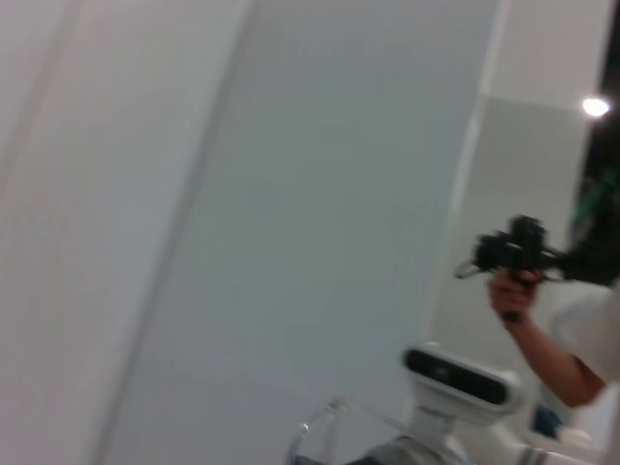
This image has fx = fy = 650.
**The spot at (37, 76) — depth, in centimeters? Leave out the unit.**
61

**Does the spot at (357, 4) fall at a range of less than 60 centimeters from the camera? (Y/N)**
N.

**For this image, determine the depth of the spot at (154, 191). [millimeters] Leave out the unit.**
892

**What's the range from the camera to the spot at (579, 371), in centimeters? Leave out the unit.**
117

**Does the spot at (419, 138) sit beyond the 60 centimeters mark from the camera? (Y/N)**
Y.

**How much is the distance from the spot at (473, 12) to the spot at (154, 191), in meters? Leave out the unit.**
0.55

